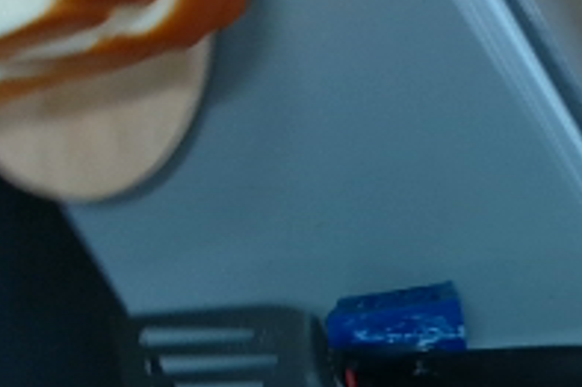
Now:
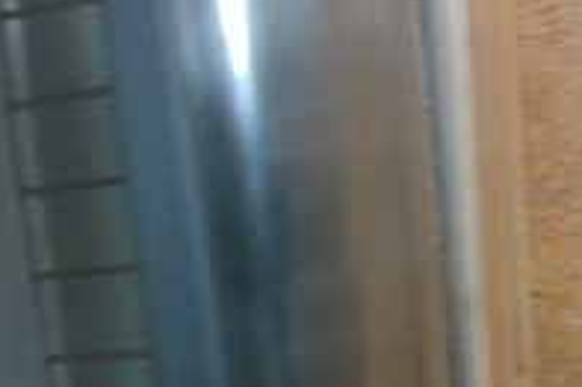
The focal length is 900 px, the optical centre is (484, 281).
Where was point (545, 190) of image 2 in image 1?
out of view
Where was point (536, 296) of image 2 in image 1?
out of view
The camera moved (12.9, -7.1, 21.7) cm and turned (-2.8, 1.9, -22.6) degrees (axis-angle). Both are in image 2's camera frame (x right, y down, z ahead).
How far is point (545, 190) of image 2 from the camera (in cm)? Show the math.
Match in image 1: out of view, so can't triangulate
Estimated depth: about 29.9 cm
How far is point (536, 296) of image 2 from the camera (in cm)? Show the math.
Match in image 1: out of view, so can't triangulate
Estimated depth: about 30.5 cm
